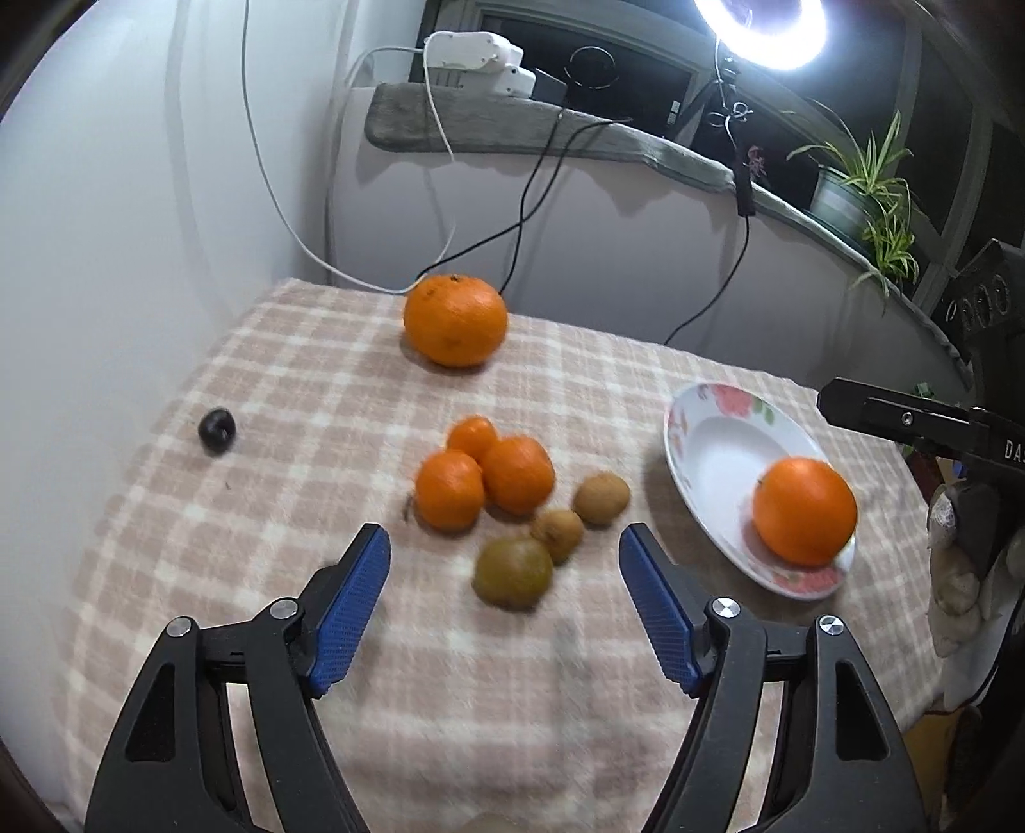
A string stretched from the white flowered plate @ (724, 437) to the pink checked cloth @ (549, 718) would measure 0.229 m.
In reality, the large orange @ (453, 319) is 0.071 m wide.
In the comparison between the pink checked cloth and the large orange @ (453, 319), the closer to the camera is the pink checked cloth.
